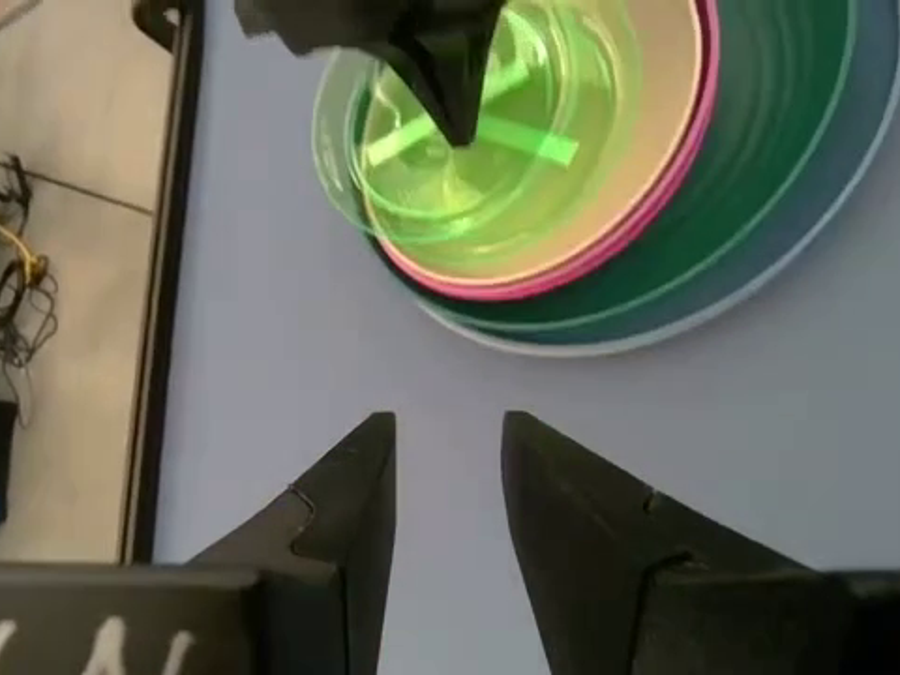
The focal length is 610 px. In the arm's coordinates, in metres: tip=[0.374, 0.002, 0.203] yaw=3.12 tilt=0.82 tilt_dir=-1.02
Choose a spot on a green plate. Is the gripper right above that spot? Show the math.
Green plate: at (786, 36)
Going straight down, the gripper lands at: (641, 501)
Gap right in the image ≈ 0.089 m
Gap up in the image ≈ 0.185 m
Image right, in the arm's axes = (cos(yaw), sin(yaw)) = (cos(3.12), sin(3.12)) = (-1.000, 0.022)
Image up, in the arm's axes = (-sin(yaw), cos(yaw)) = (-0.022, -1.000)
Move = gap right × image right + gap up × image up = 0.089 × (-1.000, 0.022) + 0.185 × (-0.022, -1.000) = (-0.093, -0.183) m
New position = tip + move = (0.374, 0.002) + (-0.093, -0.183) = (0.281, -0.181) m
Distance to move = √((-0.093)² + (-0.183)²) = 0.205 m
Lined up (within 0.02 m)? 0.205 ≥ 0.02, so no
